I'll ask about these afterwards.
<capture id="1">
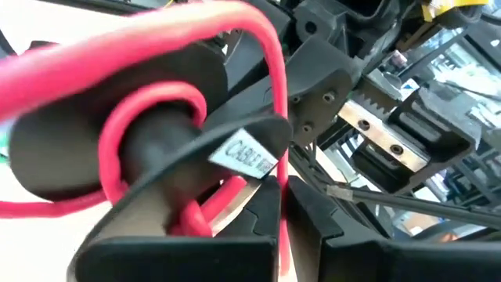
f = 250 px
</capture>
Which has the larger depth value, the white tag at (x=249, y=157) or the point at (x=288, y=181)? the point at (x=288, y=181)
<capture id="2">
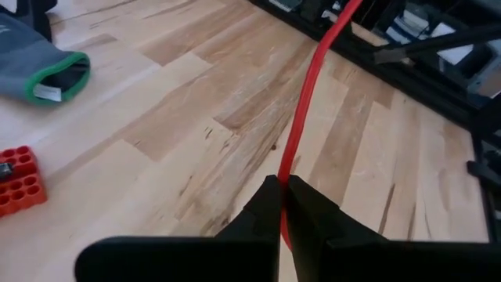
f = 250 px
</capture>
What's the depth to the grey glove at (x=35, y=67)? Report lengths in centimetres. 22.4 centimetres
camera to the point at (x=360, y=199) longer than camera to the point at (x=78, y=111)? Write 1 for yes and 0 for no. 1
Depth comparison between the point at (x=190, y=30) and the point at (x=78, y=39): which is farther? the point at (x=190, y=30)
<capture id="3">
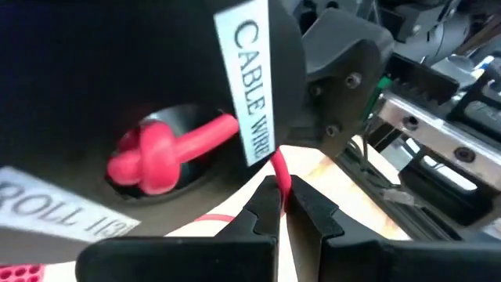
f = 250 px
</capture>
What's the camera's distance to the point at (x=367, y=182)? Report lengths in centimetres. 49.2 centimetres
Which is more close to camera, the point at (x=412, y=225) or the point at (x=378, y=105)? the point at (x=378, y=105)
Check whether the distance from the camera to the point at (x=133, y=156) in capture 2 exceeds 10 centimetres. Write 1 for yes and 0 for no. 1
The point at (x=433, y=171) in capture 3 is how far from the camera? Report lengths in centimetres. 10.1 centimetres
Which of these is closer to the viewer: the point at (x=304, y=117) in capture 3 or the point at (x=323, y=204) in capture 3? the point at (x=323, y=204) in capture 3
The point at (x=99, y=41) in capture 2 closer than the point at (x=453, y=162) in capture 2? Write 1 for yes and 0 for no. 1
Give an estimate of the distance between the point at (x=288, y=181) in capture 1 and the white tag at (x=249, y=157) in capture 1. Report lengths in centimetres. 3.2 centimetres
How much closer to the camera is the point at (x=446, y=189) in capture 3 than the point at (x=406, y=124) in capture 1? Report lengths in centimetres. 3.0 centimetres
